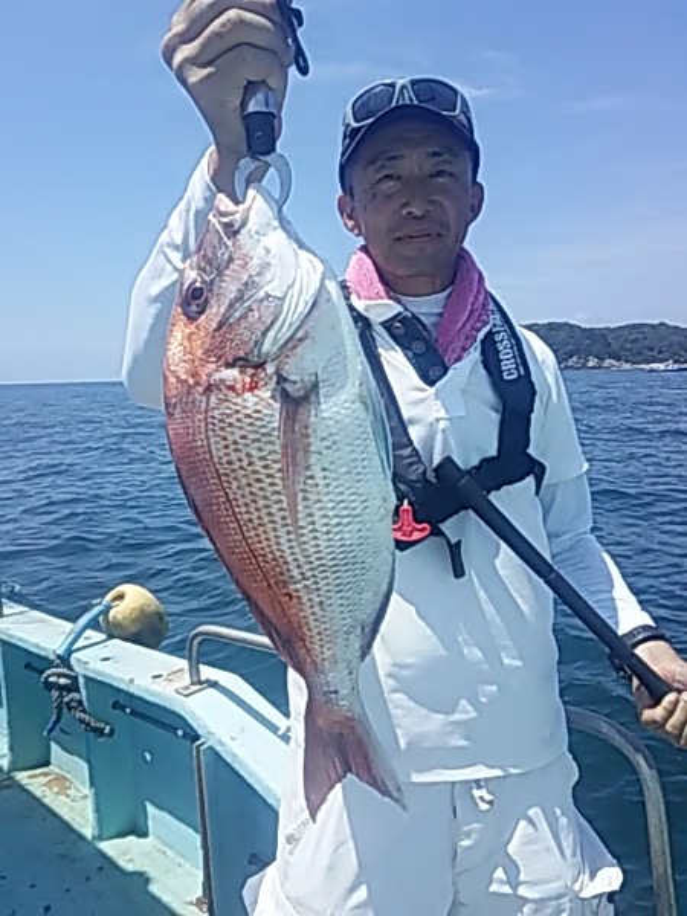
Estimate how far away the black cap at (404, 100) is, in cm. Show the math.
Endpoints: (340, 142), (478, 143)
Real size ~ 17.3 cm
Size in the image = sqrt((478 - 340)**2 + (143 - 142)**2) = 138 px
Focal length ~ 740 px
Depth = focal length * real size / size in the image = 740 * 17.3 / 138 = 92.8 cm
